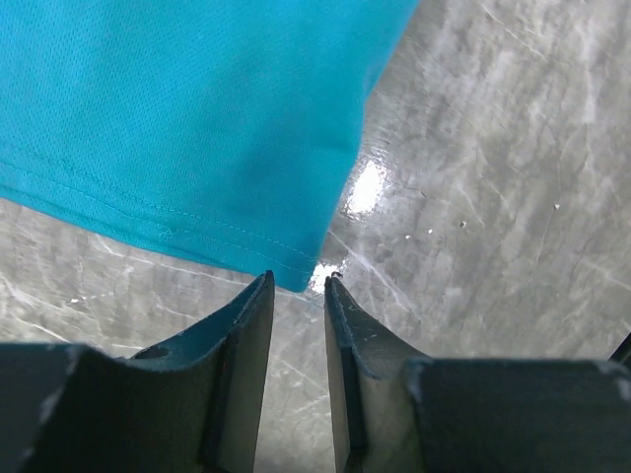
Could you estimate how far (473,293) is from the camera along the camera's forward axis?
0.622 feet

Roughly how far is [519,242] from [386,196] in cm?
6.9

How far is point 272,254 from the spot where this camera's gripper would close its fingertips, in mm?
29

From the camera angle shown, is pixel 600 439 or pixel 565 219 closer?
pixel 600 439

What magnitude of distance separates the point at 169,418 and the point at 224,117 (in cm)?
12.4

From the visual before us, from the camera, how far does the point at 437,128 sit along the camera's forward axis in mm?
162

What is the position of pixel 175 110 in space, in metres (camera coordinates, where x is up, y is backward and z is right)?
(0.050, -0.151, -0.054)

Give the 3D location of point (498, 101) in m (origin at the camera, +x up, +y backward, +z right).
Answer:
(0.057, -0.160, 0.077)

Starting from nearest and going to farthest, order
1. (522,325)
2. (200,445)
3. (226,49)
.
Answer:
(200,445)
(226,49)
(522,325)

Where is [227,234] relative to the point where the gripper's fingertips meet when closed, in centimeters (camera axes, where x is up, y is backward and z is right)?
(2.0, -1.9, -3.2)

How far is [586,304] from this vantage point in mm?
196

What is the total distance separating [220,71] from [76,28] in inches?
2.09

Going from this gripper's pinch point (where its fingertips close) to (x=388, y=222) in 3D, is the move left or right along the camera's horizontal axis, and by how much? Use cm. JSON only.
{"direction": "right", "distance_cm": 4.0}

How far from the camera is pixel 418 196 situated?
171 millimetres

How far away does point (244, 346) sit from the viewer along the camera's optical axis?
9.1cm

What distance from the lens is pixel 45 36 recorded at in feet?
0.46

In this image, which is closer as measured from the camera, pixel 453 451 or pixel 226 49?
pixel 453 451

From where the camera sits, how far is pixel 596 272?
0.623 ft

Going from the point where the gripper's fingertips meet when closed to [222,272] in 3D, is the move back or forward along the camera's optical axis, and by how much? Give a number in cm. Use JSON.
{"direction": "forward", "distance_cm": 2.8}

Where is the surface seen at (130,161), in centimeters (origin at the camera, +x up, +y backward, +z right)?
(3.2, -15.5, -7.4)

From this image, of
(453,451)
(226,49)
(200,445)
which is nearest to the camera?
(453,451)

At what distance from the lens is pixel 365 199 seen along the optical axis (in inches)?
6.69

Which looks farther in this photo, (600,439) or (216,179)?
(216,179)

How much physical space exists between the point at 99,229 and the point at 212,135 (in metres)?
0.06

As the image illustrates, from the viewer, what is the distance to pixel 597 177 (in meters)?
0.17

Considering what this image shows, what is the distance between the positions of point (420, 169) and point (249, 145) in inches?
2.89

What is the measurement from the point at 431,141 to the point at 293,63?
0.07m
